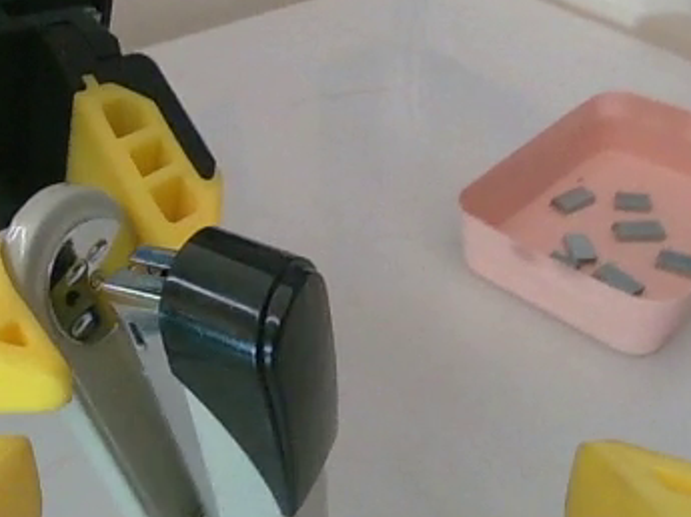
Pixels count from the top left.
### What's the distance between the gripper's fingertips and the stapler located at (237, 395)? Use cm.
About 5.7 centimetres

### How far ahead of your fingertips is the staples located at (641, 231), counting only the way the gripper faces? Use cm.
About 33.7 centimetres

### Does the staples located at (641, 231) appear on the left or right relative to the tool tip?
Right

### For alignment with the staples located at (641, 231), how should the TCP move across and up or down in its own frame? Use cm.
Right 20.2 centimetres / down 15.6 centimetres

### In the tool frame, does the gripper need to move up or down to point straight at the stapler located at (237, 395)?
Down

